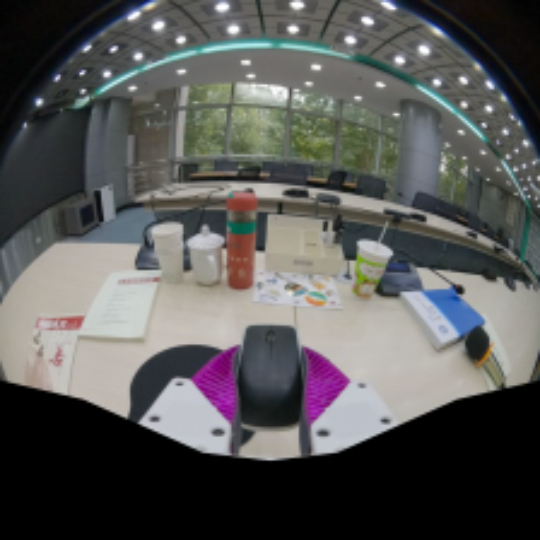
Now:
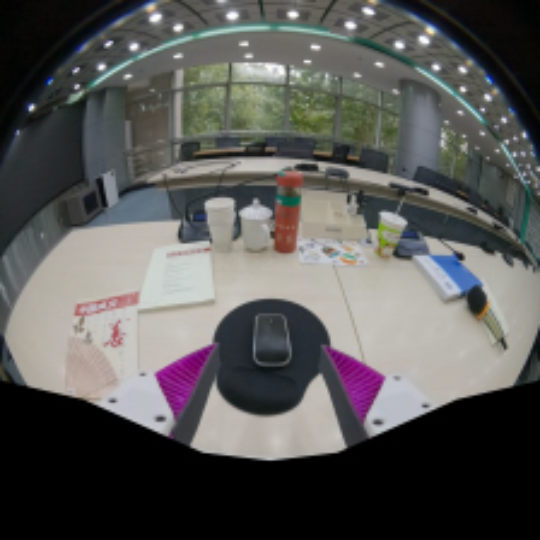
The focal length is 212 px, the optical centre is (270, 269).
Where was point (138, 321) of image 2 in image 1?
[76, 347]
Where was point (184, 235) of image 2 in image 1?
[140, 261]
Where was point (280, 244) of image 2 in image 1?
[233, 279]
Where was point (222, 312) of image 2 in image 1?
[147, 354]
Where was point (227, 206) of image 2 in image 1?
[174, 232]
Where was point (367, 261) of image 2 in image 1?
[340, 301]
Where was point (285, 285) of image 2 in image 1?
[226, 330]
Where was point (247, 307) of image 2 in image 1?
[173, 352]
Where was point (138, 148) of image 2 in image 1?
[140, 164]
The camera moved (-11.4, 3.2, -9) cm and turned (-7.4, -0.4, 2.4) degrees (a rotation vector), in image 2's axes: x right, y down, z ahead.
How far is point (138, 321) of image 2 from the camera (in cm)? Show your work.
Match in image 1: (76, 347)
Lens distortion: too large to triangulate
Depth by eye ≈ 37.7 cm
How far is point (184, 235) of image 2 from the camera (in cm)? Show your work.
Match in image 1: (140, 261)
Lens distortion: too large to triangulate
Depth by eye ≈ 63.8 cm
